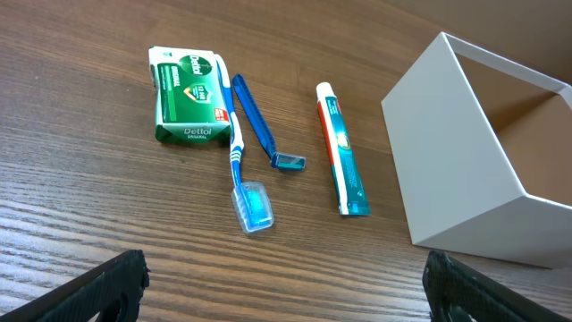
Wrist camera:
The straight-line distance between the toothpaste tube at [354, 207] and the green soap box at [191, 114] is 15.2 cm.
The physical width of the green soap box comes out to 4.8 cm.
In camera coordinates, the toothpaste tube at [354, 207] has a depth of 24.8 cm.
